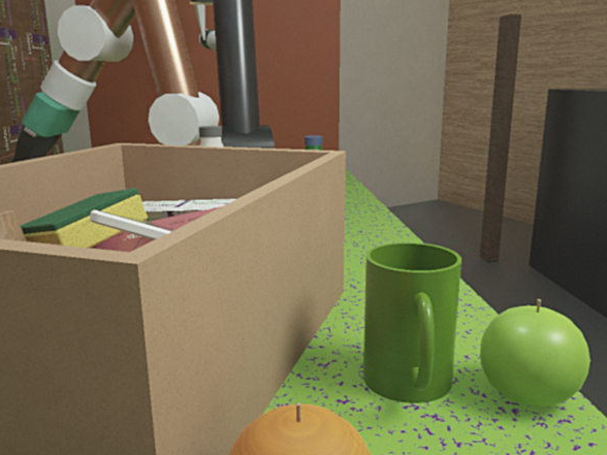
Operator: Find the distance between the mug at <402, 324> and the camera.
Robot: Around 42.1 centimeters
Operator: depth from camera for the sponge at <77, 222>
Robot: Around 44.4 centimeters
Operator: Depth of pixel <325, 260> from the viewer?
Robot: Around 57.1 centimeters
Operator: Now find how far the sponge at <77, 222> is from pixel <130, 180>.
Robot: Around 26.6 centimeters
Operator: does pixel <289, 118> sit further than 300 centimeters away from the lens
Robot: No
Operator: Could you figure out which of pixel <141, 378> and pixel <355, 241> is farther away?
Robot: Pixel <355, 241>
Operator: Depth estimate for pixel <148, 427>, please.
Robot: Around 27.7 centimeters
